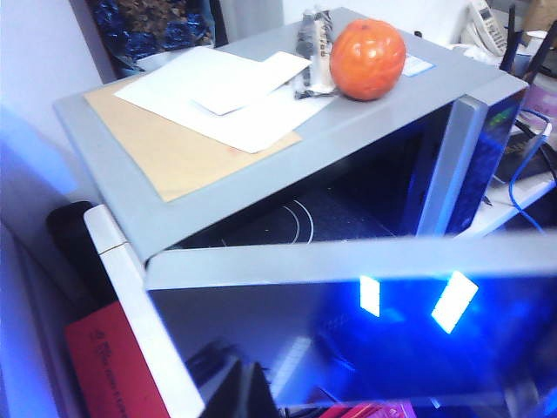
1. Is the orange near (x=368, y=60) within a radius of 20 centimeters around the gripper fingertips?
no
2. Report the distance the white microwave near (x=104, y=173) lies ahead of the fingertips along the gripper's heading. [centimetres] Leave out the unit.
26.6
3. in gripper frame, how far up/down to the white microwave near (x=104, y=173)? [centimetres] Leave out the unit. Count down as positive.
6.7
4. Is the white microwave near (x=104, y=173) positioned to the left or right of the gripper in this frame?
left
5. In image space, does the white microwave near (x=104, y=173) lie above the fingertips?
yes
